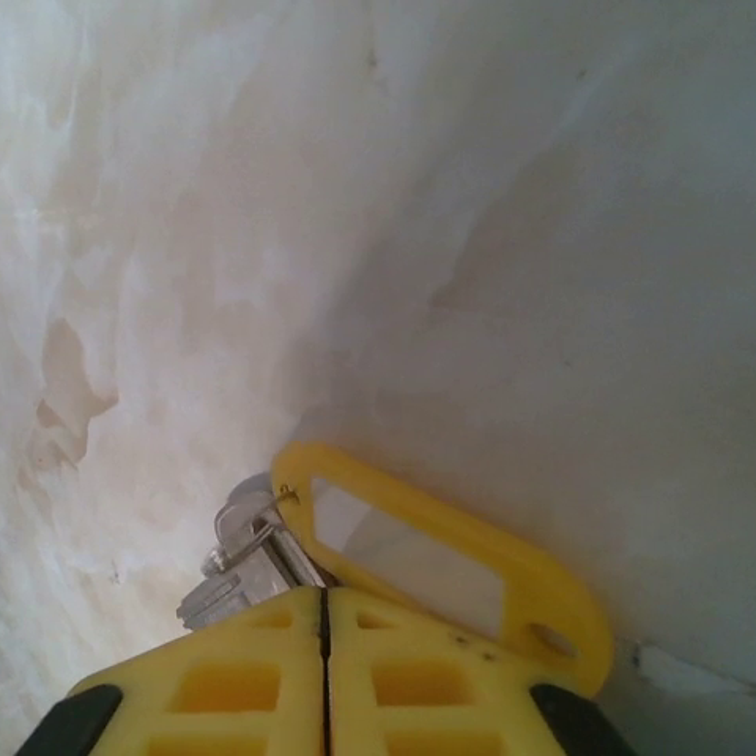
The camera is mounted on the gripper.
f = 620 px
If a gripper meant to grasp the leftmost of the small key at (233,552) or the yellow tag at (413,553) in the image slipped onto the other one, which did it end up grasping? the yellow tag
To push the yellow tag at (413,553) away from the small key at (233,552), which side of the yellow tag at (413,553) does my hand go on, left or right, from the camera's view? left
